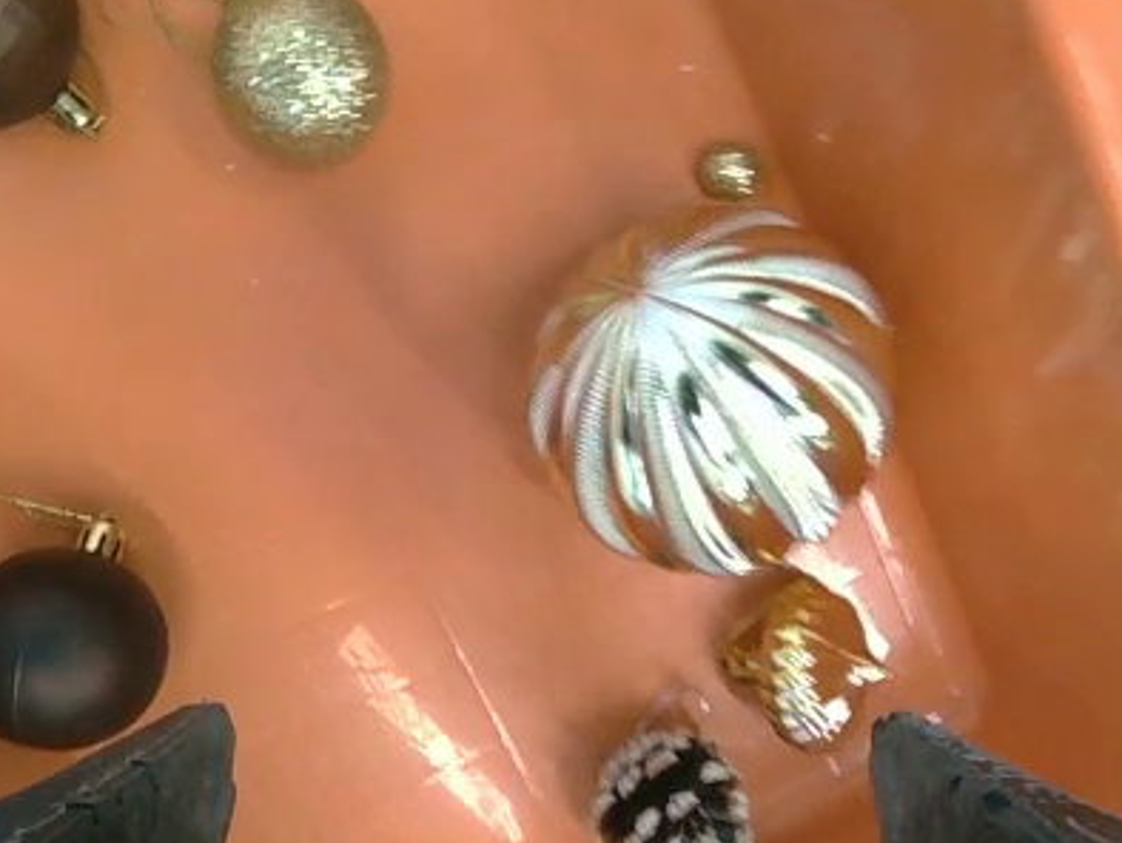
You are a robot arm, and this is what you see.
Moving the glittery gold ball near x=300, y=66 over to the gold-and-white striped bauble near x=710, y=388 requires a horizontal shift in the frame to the right.
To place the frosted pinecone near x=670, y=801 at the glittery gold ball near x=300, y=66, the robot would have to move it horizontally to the left in the image.
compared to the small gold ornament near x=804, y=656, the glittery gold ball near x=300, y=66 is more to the left in this shot.
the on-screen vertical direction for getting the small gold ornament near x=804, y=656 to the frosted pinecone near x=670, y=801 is down
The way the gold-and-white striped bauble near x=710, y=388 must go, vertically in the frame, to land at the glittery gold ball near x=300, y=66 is up.
